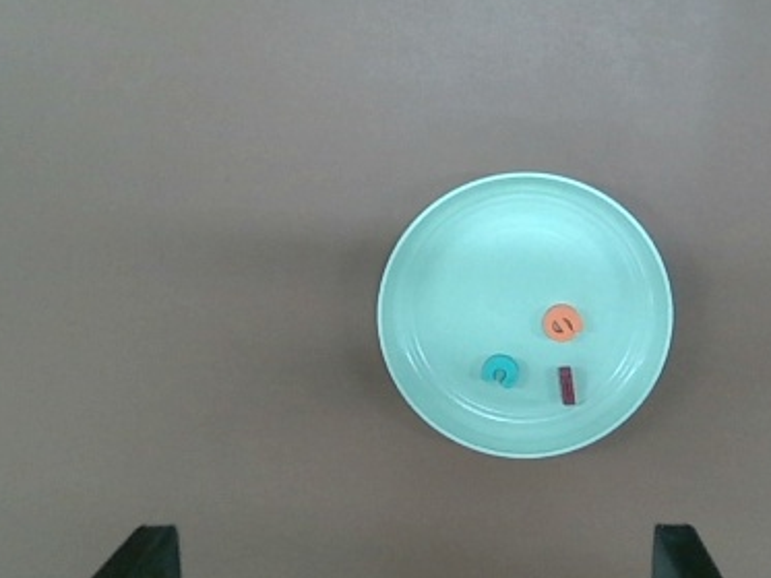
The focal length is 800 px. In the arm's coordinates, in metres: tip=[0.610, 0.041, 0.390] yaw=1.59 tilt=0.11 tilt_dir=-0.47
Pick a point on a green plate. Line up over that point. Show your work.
Green plate: at (505, 263)
Going straight down, the gripper lands at: (482, 228)
Offset right in the image: about 0.016 m
Offset up in the image: about -0.024 m
Image right, in the arm's axes = (cos(yaw), sin(yaw)) = (cos(1.59), sin(1.59)) = (-0.019, 1.000)
Image up, in the arm's axes = (-sin(yaw), cos(yaw)) = (-1.000, -0.019)
Move = offset right * image right + offset up * image up = 0.016 * (-0.019, 1.000) + (-0.024) * (-1.000, -0.019) = (0.024, 0.016) m
Goal = tip + move = (0.610, 0.041) + (0.024, 0.016) = (0.634, 0.057) m
Length of the move = sqrt(0.024^2 + 0.016^2) = 0.029 m
Lined up to begin with (within 0.02 m)? 0.029 >= 0.02, so no
